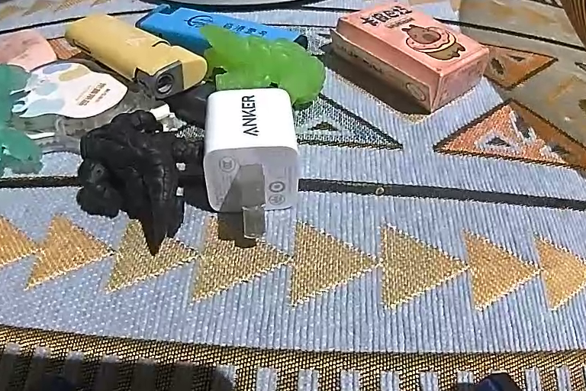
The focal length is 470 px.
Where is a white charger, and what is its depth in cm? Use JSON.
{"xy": [249, 125], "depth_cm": 13.0}
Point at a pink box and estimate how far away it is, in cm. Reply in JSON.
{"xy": [415, 53], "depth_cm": 16.7}
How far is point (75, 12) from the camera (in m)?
0.239
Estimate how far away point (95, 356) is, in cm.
11.9
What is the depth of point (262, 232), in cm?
13.9
